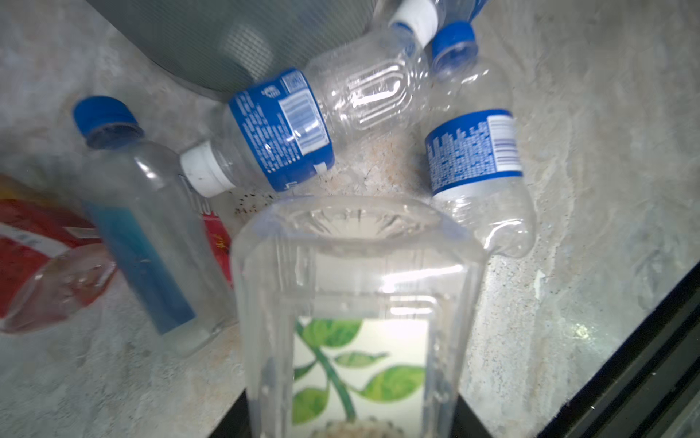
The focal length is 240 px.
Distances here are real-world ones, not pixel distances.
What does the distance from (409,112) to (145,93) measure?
8.11 inches

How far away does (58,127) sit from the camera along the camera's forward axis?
0.622 feet

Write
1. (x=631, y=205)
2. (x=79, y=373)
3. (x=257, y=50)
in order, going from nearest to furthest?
(x=257, y=50)
(x=79, y=373)
(x=631, y=205)

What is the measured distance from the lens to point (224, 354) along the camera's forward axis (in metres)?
0.187

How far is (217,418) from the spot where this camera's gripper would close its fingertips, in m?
0.156

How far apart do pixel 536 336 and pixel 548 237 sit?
3.08 inches

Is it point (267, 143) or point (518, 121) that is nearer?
point (267, 143)

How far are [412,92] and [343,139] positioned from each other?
0.168ft

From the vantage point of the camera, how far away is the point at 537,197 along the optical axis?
0.212 metres

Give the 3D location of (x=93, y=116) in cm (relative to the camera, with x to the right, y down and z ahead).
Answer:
(-15.6, -6.3, 15.2)

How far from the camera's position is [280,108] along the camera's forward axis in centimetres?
13.6

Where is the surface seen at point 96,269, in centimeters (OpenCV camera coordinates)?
(-16.5, 2.7, 16.3)

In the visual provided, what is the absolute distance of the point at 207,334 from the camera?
140mm

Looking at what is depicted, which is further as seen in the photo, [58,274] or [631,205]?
[631,205]

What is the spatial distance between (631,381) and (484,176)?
0.226 m

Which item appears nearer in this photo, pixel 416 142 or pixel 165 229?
pixel 165 229

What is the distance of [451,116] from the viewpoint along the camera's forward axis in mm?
161

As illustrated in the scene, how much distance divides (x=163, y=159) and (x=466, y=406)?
18.6cm

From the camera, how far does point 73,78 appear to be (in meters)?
0.192

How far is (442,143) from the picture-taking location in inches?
6.46

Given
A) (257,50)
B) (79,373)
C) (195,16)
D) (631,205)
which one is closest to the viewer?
(195,16)

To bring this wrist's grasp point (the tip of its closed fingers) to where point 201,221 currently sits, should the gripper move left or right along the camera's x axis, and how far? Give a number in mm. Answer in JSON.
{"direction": "left", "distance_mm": 88}

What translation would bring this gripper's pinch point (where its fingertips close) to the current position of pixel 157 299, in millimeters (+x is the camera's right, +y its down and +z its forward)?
(-105, -12, 44)

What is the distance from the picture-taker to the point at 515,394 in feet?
0.659

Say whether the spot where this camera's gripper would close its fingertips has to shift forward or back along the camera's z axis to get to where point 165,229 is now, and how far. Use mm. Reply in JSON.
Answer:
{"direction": "forward", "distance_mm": 48}

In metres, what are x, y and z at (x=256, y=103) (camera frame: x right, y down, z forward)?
(-0.050, -0.064, 0.137)

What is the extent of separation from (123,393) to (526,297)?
1.062 ft
